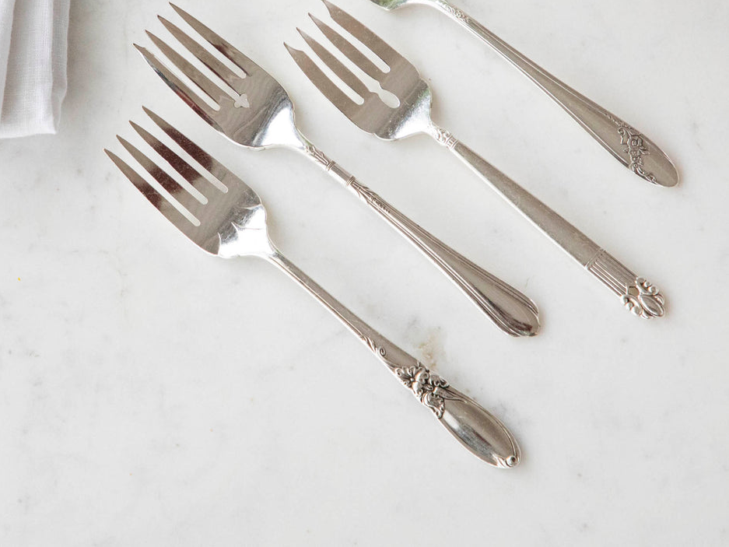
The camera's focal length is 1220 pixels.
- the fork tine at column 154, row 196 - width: 0.004m
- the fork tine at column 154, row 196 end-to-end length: 0.038m
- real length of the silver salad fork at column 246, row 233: 0.162m
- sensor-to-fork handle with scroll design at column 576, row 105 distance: 0.380m
